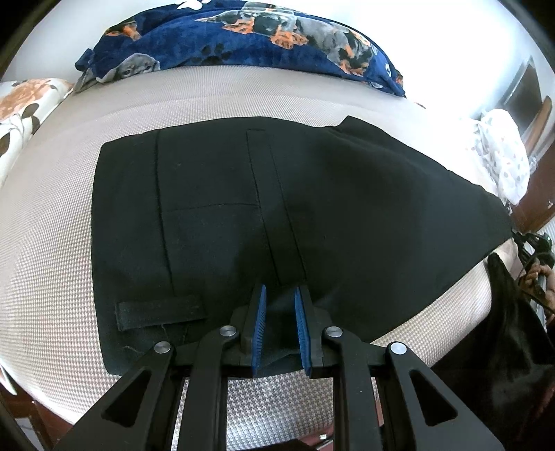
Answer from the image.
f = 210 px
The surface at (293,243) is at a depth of 6.4 in.
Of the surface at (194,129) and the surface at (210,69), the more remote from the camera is the surface at (210,69).
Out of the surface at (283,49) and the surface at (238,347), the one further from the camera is the surface at (283,49).
